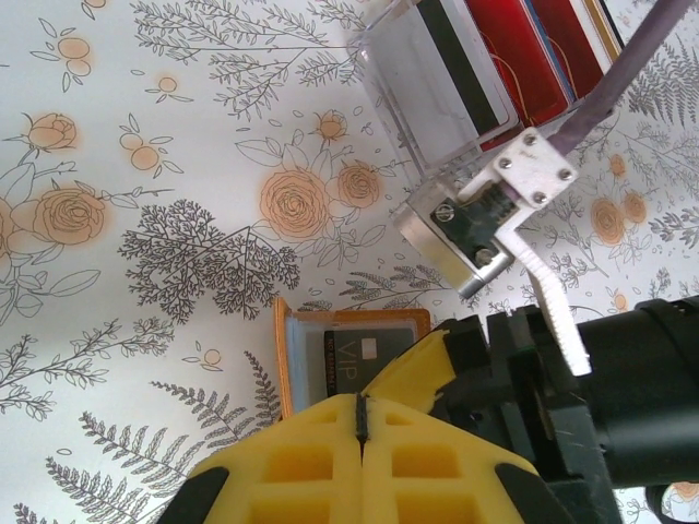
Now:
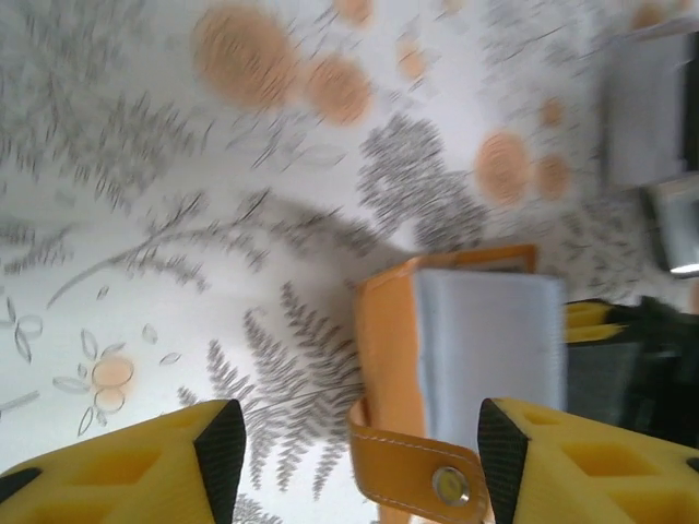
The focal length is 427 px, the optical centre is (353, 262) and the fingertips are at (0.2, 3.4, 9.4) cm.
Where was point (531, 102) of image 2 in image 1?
[301, 128]
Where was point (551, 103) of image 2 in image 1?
[325, 119]
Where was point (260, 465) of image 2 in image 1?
out of view
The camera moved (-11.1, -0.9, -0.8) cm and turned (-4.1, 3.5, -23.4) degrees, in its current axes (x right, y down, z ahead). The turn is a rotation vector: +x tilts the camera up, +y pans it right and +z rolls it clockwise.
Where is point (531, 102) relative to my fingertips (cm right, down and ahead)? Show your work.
Same point in image 1: (301, 128)
Lens distortion: small
With the camera's turn undone = (301, 128) rotated by (4.1, -3.5, 23.4) degrees = (339, 78)
Disparity in x = 339 - 531 = -192 px
Pixels from centre = 339 - 353 = -14 px
Depth = (focal length * move right - pixels from centre * move ahead) / disparity = (427 * (-11.1) - (-14) * (-0.8)) / (-192) = (-4739.7 - 11.2) / (-192) = -4750.9 / (-192) = 24.7 cm
Right of the camera ≈ 10.4 cm
Down from the camera ≈ -9.4 cm
From the fingertips = (right, down, depth) - fingertips = (10.4, -9.4, 24.7) - (0.2, 3.4, 9.4) = (10.2, -12.8, 15.3) cm
Is that point where the fingertips would close? no
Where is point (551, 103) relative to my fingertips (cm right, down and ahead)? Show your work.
Same point in image 1: (325, 119)
Lens distortion: small
With the camera's turn undone = (325, 119) rotated by (4.1, -3.5, 23.4) degrees = (366, 80)
Disparity in x = 366 - 551 = -185 px
Pixels from centre = 366 - 353 = 13 px
Depth = (focal length * move right - pixels from centre * move ahead) / disparity = (427 * (-11.1) - 13 * (-0.8)) / (-185) = (-4739.7 - (-10.4)) / (-185) = -4729.3 / (-185) = 25.6 cm
Right of the camera ≈ 12.0 cm
Down from the camera ≈ -9.7 cm
From the fingertips = (right, down, depth) - fingertips = (12.0, -9.7, 25.6) - (0.2, 3.4, 9.4) = (11.8, -13.1, 16.2) cm
Is that point where the fingertips would close? no
